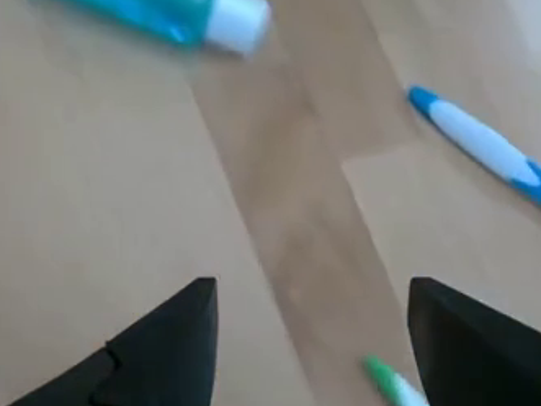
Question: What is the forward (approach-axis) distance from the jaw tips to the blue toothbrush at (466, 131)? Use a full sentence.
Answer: The blue toothbrush at (466, 131) lies ahead of the gripper tips, along the gripper axis, by 13.4 cm.

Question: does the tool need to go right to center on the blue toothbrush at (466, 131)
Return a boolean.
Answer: True

